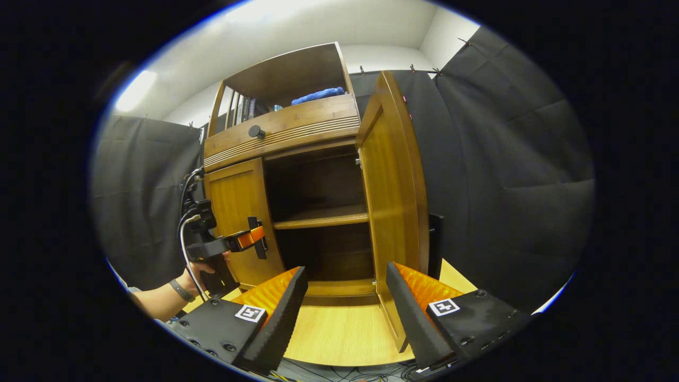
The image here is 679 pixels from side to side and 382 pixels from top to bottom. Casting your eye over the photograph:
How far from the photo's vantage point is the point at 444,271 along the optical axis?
580mm

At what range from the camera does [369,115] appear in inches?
8.10

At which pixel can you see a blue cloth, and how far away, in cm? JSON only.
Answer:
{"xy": [316, 96], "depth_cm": 44.1}

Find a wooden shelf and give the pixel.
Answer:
(321, 217)

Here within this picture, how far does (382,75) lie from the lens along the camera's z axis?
11.9 cm

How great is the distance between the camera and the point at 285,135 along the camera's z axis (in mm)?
429

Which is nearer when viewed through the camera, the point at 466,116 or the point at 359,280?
the point at 359,280

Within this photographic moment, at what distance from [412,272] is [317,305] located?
57.5 cm

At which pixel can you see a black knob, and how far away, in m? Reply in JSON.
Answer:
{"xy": [256, 131], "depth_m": 0.401}

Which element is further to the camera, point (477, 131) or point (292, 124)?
point (477, 131)

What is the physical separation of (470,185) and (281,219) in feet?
3.339

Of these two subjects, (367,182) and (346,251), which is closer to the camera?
(367,182)

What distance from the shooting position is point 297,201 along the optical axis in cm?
82.8

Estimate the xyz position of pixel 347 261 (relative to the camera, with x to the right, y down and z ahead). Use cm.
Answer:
(3.4, 34.7, 73.0)

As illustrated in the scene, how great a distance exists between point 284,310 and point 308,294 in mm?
524

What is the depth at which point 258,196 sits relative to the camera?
46.3 cm

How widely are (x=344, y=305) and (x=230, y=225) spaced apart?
0.518 meters

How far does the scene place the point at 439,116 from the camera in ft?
2.705

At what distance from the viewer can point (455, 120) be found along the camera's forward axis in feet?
2.551

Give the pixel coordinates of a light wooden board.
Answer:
[339, 335]

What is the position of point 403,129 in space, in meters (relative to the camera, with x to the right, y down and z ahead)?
(0.050, -0.059, 0.118)
